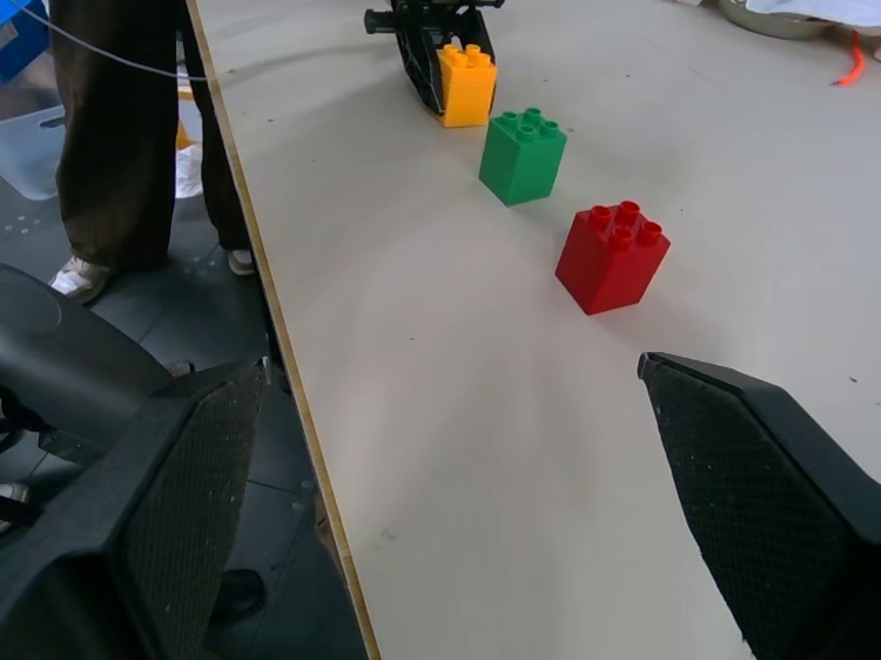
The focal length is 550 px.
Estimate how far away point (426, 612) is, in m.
0.16
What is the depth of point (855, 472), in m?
0.06
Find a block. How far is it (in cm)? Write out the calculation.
Position in the image: (616, 248)
Opposite edges: (583, 309), (635, 204)
Size in pixels = sqrt((635 - 583)^2 + (309 - 204)^2) = 117 px
True size ≈ 5.2 cm
Depth = focal length * true size / size in pixels = 550 * 5.2 / 117 = 24.4 cm
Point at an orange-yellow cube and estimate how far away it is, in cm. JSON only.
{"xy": [465, 69], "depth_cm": 32.6}
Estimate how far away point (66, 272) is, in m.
1.08
